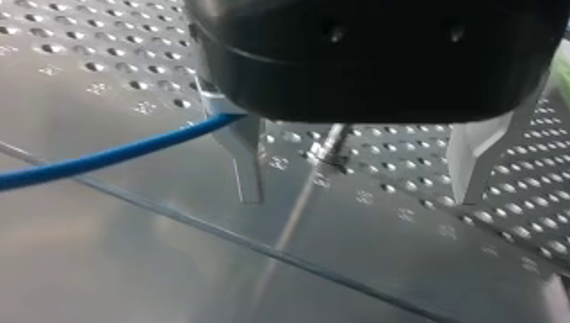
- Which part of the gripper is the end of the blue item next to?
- It is next to the gripper's left finger.
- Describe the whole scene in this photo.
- A black gripper body with two pale, angular fingers hangs over a shiny metal surface. Part of the surface is covered in rows of holes with markings along the edge, and the rest is smooth. A blue cable comes in from the left, and a thin metallic rod is visible between the fingers.
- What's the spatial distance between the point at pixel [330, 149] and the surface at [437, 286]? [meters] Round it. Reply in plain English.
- Best guess: 0.08 metres.
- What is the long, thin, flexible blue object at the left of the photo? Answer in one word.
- Cable
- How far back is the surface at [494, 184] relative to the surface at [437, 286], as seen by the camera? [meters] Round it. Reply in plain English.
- 0.09 metres.
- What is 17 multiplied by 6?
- 102
